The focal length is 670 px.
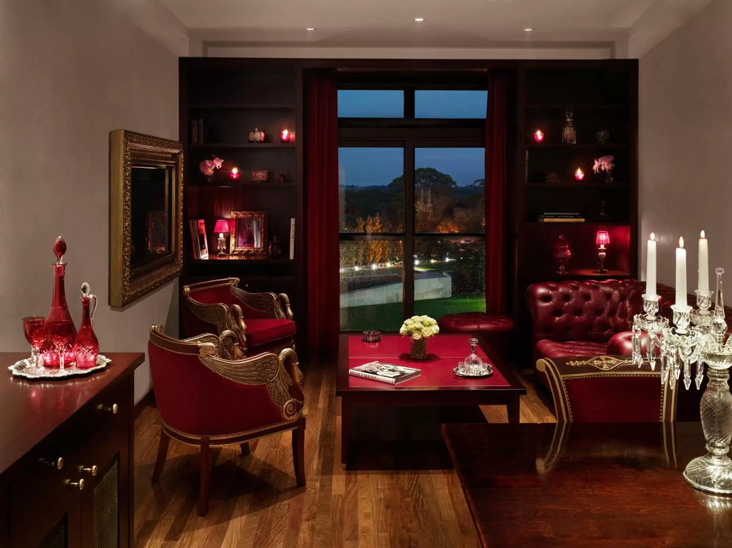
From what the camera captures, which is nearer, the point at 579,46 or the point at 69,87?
the point at 69,87

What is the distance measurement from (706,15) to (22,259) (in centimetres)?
448

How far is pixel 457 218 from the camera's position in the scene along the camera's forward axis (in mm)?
6781

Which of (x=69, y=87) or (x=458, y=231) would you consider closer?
(x=69, y=87)

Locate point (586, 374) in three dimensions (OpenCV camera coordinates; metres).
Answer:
(0.77, 0.35, 2.35)

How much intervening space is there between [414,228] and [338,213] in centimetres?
79

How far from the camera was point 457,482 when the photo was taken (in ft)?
11.6

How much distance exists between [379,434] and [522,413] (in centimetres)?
113

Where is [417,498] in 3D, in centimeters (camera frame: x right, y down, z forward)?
(26, 111, 334)

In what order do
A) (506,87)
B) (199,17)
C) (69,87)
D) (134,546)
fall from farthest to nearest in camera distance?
(506,87)
(199,17)
(69,87)
(134,546)

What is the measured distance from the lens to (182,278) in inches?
225

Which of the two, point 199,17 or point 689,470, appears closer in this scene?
point 689,470

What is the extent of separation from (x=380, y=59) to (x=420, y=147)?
1.10 meters

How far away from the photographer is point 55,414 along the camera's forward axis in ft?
5.92

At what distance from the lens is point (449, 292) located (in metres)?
6.89

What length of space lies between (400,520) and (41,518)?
1.82 metres

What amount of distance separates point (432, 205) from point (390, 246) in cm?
59

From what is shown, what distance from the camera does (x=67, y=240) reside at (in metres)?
3.46

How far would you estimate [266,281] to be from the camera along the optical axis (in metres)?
5.85

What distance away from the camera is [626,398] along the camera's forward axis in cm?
235

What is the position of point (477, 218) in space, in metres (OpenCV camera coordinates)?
(1.13, -0.56, 6.81)

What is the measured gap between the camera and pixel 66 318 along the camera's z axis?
2213 mm

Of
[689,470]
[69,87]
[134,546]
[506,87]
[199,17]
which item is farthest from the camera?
[506,87]
